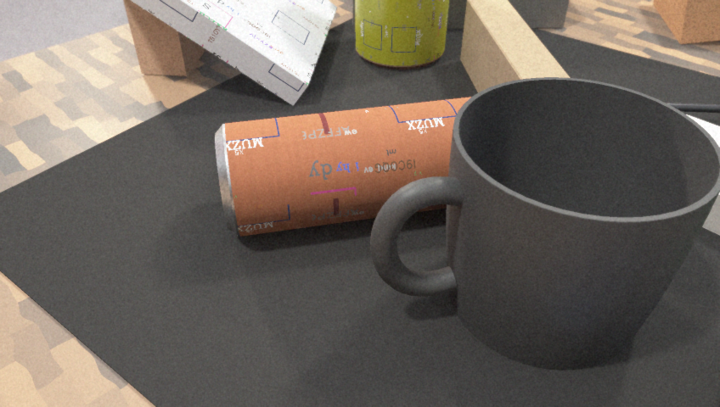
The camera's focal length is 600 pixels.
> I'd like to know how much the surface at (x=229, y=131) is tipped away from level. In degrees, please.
Roughly 3°
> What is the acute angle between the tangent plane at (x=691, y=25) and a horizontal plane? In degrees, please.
Roughly 90°
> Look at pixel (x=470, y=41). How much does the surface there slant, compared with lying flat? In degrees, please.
Roughly 90°
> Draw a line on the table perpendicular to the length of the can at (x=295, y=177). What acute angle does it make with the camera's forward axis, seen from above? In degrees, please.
Roughly 12°
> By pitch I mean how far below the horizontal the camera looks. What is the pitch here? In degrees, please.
Roughly 39°
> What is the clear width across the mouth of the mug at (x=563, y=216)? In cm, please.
Roughly 8.7 cm
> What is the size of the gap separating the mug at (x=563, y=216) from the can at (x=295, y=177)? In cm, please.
Roughly 0.4 cm
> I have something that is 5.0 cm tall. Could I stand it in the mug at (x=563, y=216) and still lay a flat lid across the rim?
Yes
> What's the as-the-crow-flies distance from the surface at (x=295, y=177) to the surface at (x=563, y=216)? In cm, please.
Roughly 12.0 cm
